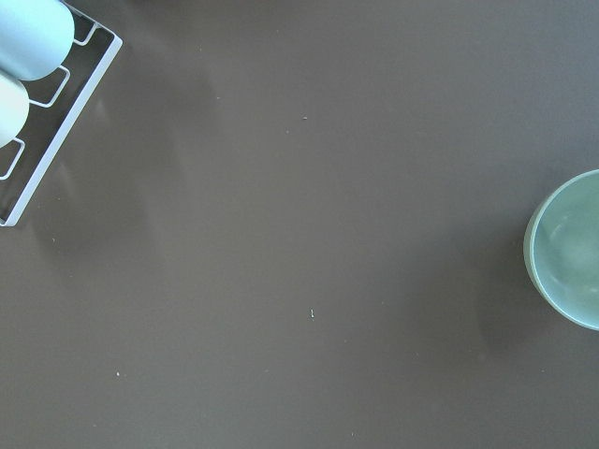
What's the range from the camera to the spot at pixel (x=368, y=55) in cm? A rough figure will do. about 42 centimeters
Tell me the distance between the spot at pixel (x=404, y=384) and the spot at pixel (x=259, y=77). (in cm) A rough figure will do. about 33 centimeters
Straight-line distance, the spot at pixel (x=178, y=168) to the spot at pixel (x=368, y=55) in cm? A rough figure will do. about 22 centimeters
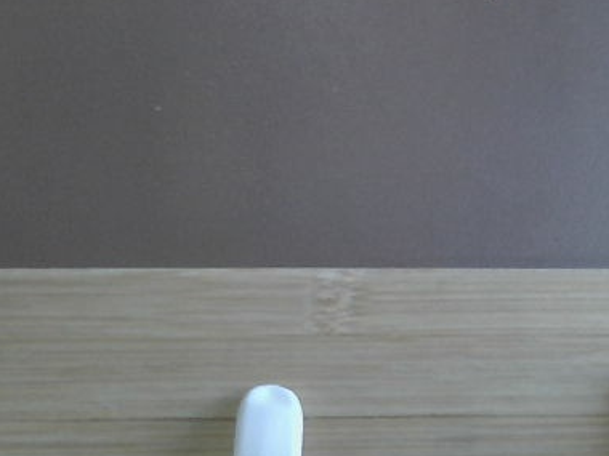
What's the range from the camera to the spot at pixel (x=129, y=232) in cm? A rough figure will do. about 22 centimeters
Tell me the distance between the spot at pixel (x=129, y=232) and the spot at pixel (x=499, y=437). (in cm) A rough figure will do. about 12 centimeters
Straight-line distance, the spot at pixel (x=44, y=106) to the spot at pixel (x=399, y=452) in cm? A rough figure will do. about 15 centimeters
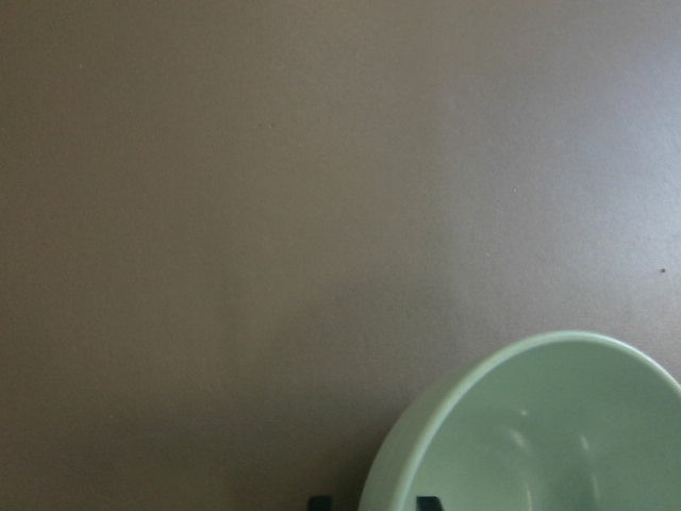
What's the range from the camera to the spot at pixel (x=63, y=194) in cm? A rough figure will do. about 16 centimeters
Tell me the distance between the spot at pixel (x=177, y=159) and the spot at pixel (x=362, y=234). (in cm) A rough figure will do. about 7 centimeters
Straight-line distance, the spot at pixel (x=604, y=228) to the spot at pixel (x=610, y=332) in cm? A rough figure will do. about 5 centimeters
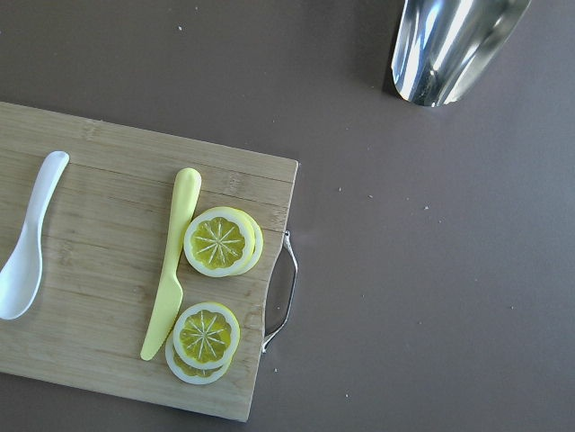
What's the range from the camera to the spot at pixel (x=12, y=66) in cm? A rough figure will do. about 38 centimeters
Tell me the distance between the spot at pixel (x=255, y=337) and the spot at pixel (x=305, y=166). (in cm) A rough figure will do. about 16 centimeters
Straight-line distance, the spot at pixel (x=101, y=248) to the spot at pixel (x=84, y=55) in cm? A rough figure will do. about 18 centimeters
